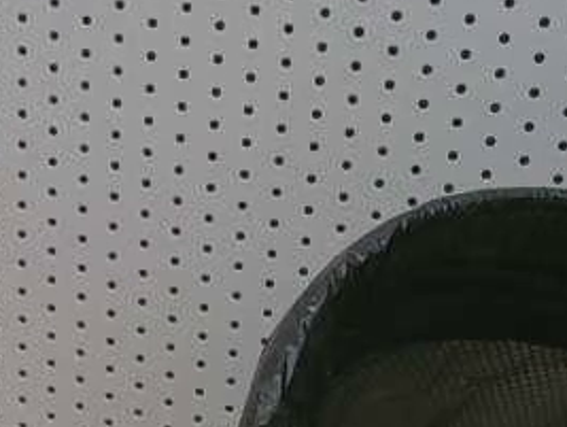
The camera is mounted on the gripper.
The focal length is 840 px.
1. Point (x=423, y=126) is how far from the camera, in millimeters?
426 mm
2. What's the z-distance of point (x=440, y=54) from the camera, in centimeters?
42.1 cm
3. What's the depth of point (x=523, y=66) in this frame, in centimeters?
42.0 cm
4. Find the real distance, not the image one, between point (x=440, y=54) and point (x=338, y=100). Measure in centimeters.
5.2 cm
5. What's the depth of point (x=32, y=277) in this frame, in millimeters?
449 mm
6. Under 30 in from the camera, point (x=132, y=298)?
Yes
